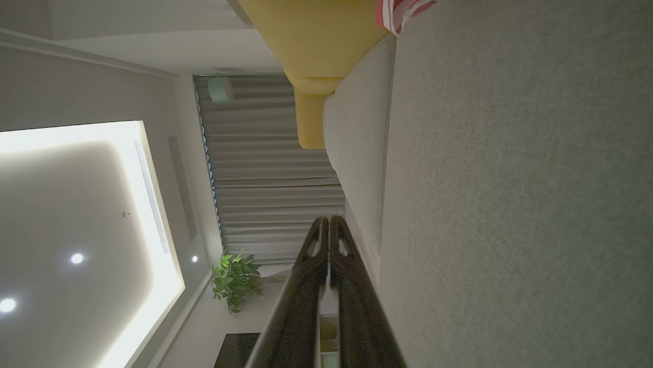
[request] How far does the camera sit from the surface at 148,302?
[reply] Roughly 270.1 cm
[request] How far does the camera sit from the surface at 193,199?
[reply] Roughly 383.7 cm
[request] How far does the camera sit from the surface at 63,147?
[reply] Roughly 179.2 cm
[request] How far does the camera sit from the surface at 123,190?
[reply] Roughly 240.7 cm
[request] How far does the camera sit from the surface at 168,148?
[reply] Roughly 321.4 cm
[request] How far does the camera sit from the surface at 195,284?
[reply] Roughly 381.0 cm
